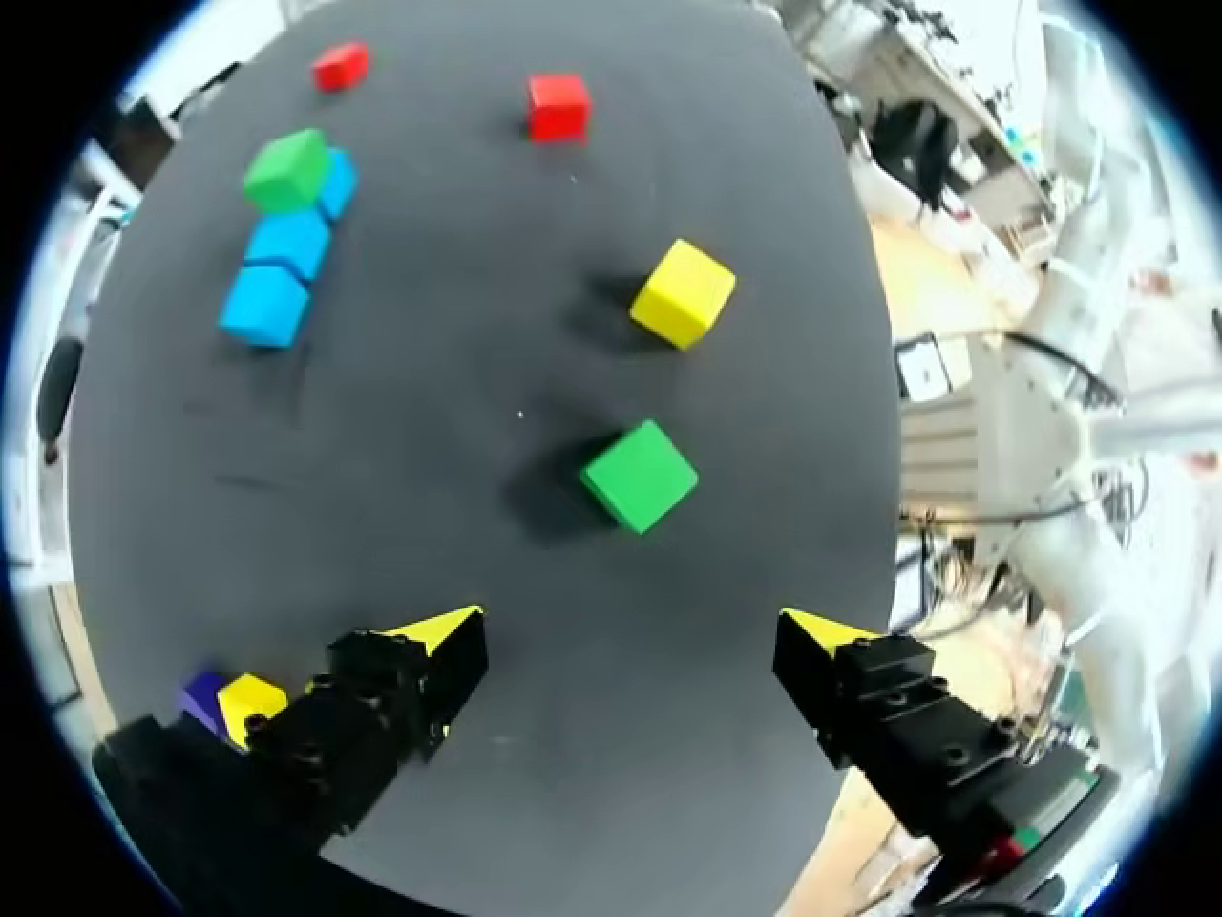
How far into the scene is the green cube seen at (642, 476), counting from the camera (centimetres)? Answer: It's 13.9 centimetres away.
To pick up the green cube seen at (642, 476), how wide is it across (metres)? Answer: Around 0.032 metres, I'd say.
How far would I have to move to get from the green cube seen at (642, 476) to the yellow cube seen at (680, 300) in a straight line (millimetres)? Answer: Roughly 70 millimetres in a straight line.
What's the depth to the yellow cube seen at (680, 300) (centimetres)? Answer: It's 14.6 centimetres away.
